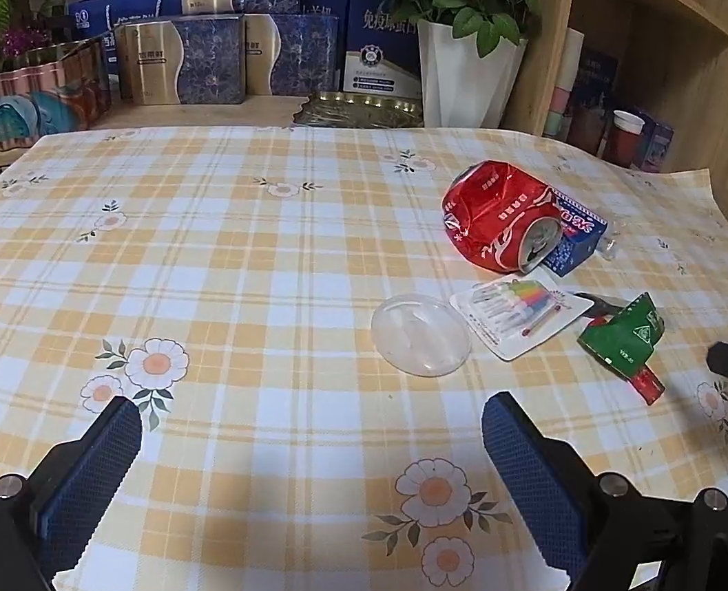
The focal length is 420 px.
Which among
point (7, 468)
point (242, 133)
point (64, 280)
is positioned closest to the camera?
point (7, 468)

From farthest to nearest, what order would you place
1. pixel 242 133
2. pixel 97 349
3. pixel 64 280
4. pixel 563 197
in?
pixel 242 133 > pixel 563 197 > pixel 64 280 > pixel 97 349

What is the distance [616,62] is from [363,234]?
0.873m

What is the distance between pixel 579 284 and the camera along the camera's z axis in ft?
1.155

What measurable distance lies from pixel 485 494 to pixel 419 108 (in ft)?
2.290

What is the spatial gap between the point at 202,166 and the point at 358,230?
197 millimetres

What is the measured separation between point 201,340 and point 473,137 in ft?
1.628

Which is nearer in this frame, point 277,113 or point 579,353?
point 579,353

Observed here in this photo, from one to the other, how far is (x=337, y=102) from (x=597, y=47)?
0.679 m

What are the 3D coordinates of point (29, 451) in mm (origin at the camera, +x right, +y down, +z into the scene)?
(-178, 90, 166)

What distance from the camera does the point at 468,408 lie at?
24.1 cm

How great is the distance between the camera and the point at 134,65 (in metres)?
0.609

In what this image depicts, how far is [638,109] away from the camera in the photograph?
73.8 cm

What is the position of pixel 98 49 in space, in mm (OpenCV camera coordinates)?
(-460, -440, 551)

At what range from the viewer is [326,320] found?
0.912ft

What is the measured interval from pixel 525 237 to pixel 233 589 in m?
0.296

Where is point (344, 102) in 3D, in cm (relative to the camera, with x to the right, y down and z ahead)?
(-2.8, -35.0, 71.7)

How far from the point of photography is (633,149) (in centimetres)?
65.8

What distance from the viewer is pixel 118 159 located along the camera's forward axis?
418 mm

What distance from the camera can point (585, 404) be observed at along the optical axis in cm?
25.2

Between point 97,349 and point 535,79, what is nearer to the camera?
point 97,349

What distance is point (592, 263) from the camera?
14.99 inches

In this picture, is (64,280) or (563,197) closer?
(64,280)
